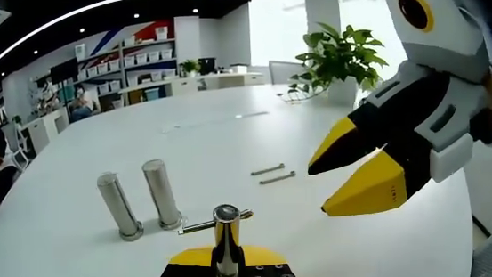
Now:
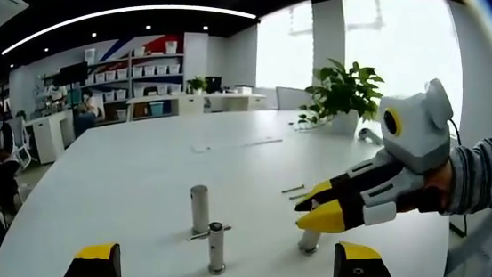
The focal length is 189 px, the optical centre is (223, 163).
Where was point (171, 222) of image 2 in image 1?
[106, 218]
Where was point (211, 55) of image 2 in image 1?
[203, 37]
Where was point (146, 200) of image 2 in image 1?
[92, 193]
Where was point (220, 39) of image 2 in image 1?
[211, 20]
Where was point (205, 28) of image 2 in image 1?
[195, 10]
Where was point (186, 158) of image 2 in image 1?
[150, 140]
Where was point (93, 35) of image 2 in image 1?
[81, 30]
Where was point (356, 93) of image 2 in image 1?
[352, 59]
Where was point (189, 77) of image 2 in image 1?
[182, 60]
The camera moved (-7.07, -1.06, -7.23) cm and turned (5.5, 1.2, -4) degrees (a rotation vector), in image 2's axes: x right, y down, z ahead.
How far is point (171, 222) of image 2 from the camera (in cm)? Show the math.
In image 1: (106, 218)
Lens distortion: too large to triangulate
Depth by eye ≈ 24.2 cm
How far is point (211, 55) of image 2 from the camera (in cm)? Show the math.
In image 1: (203, 37)
Lens distortion: too large to triangulate
Depth by eye ≈ 501.5 cm
